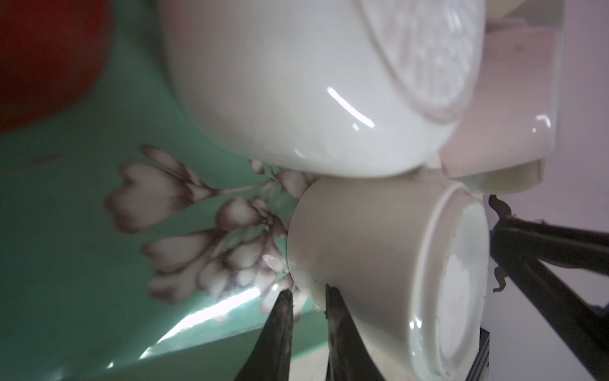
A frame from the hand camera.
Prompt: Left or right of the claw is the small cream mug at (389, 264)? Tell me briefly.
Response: To reach the small cream mug at (389, 264), the hand has to go right.

